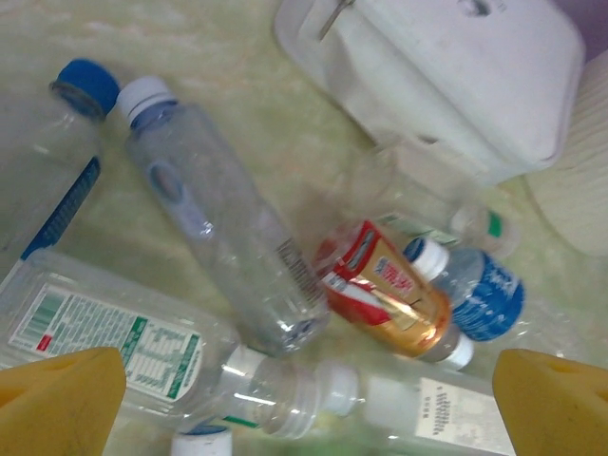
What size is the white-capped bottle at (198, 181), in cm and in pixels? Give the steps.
Physical size ≈ 18.1 cm
Edge pixels: (131, 83), (308, 340)
Apparent size = √((308 − 131)² + (340 − 83)²) = 312 px
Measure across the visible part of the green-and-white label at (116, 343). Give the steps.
Physical size ≈ 7.4 cm
Edge pixels: (27, 312), (196, 372)
Apparent size = √((196 − 27)² + (372 − 312)²) = 179 px
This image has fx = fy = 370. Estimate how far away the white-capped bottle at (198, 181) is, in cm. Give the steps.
Distance = focal length × physical size ÷ apparent size = 370 × 18.1 ÷ 312 = 21.5 cm
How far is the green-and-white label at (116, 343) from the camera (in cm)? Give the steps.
Distance = focal length × physical size ÷ apparent size = 370 × 7.4 ÷ 179 = 15.3 cm
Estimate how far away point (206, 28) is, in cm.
29.7
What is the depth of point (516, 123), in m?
0.281
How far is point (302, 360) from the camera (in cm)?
25.7
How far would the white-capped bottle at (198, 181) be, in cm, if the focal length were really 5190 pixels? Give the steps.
Distance = focal length × physical size ÷ apparent size = 5190 × 18.1 ÷ 312 = 301.1 cm
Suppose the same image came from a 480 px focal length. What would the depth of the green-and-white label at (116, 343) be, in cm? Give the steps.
Distance = focal length × physical size ÷ apparent size = 480 × 7.4 ÷ 179 = 19.8 cm
